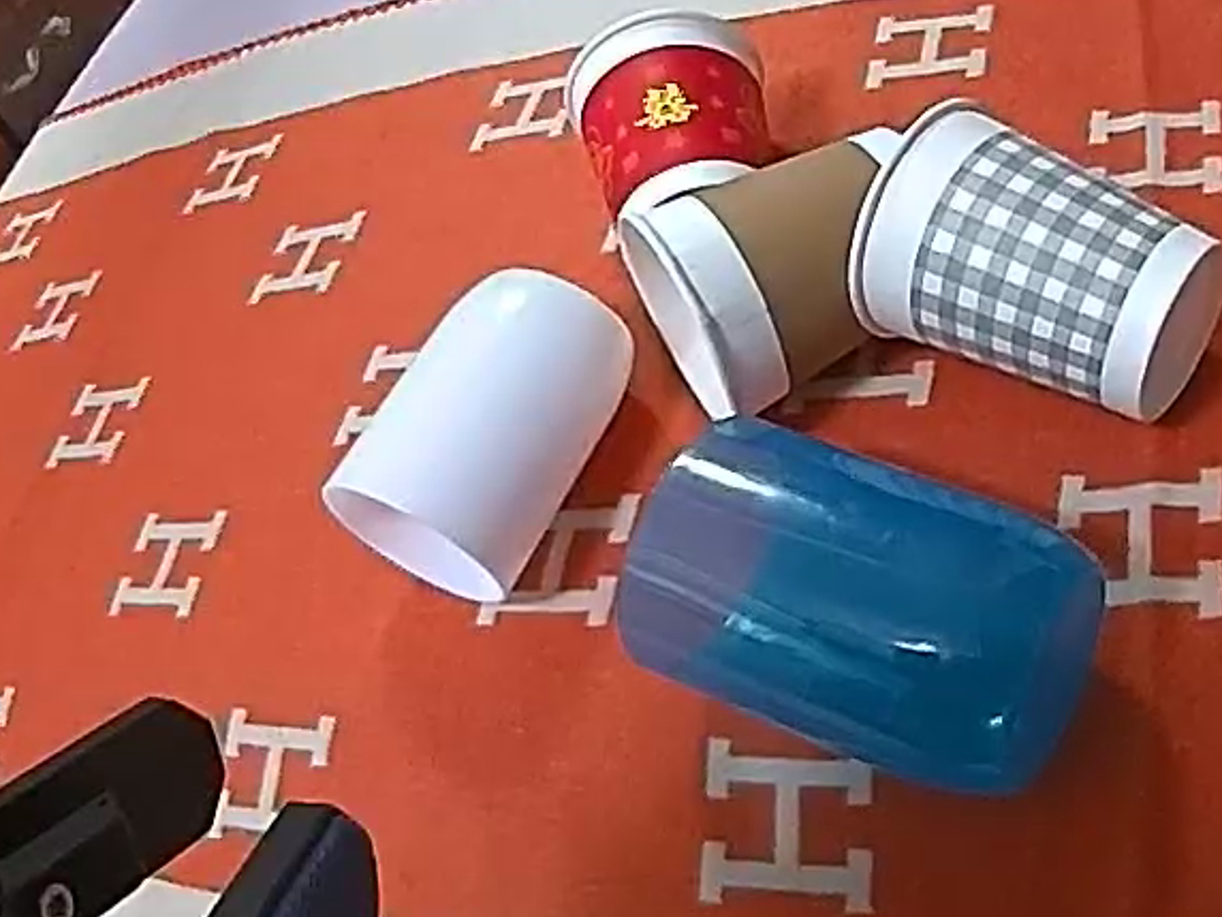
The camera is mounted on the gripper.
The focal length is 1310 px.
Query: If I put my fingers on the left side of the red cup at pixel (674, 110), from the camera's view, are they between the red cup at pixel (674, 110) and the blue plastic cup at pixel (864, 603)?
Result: no
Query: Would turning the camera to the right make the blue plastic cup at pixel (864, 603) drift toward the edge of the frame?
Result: no
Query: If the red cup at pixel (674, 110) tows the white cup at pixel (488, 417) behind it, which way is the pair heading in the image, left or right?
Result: right
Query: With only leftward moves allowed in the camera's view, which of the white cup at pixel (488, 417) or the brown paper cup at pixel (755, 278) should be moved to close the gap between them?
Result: the brown paper cup
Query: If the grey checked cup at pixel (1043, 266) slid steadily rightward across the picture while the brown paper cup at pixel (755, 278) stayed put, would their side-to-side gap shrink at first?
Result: no
